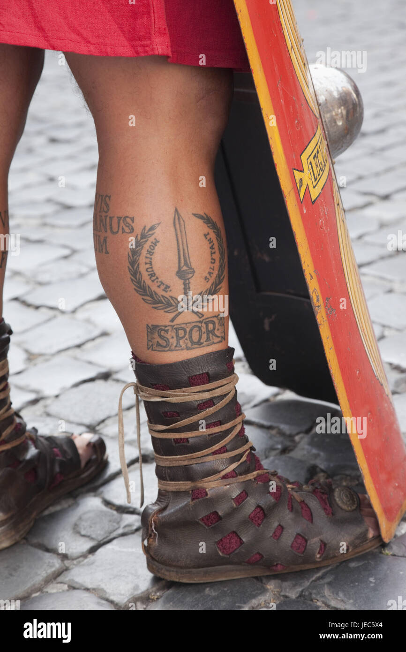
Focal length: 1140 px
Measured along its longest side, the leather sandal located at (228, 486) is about 31 centimeters.
